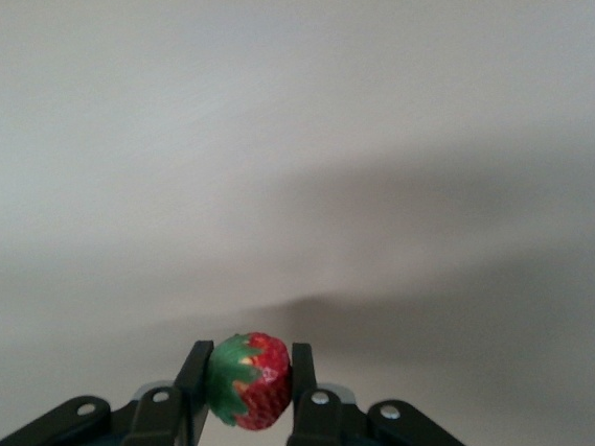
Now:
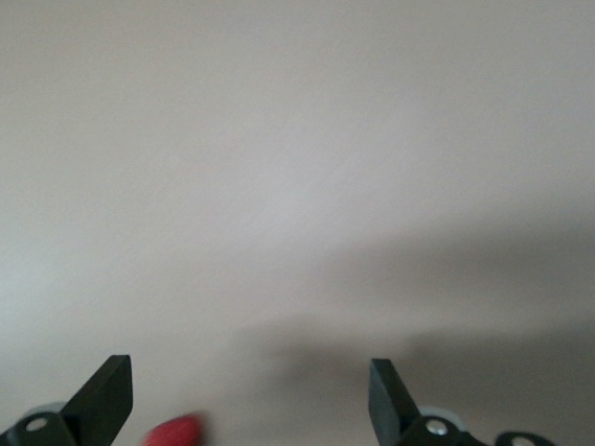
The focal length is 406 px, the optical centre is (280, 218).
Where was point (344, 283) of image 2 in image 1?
[61, 313]
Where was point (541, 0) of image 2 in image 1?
[227, 71]
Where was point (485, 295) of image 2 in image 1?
[176, 332]
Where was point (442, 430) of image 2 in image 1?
on the gripper
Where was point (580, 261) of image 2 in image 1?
[249, 311]
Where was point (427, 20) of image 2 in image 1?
[130, 71]
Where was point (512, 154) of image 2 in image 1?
[200, 213]
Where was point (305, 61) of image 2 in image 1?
[18, 93]
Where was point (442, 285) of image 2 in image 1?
[142, 322]
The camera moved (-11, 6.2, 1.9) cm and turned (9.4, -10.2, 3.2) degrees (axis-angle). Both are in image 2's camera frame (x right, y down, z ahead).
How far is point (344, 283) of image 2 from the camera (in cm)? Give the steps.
Match in image 1: (61, 313)
Lens distortion: small
Corrected for the turn = (61, 313) rotated by (-9.4, 10.2, -3.2) degrees = (145, 387)
Disparity in x = 145 - 344 = -199 px
Pixels from centre = 145 - 280 = -135 px
Depth = (focal length * move right - pixels from centre * move ahead) / disparity = (406 * (-11) - (-135) * 1.9) / (-199) = (-4466 - (-256.5)) / (-199) = -4209.5 / (-199) = 21.2 cm
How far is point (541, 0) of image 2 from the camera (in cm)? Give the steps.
Match in image 1: (227, 71)
Lens distortion: small
Corrected for the turn = (227, 71) rotated by (-9.4, 10.2, -3.2) degrees = (295, 145)
Disparity in x = 295 - 541 = -246 px
Pixels from centre = 295 - 280 = 15 px
Depth = (focal length * move right - pixels from centre * move ahead) / disparity = (406 * (-11) - 15 * 1.9) / (-246) = (-4466 - 28.5) / (-246) = -4494.5 / (-246) = 18.3 cm
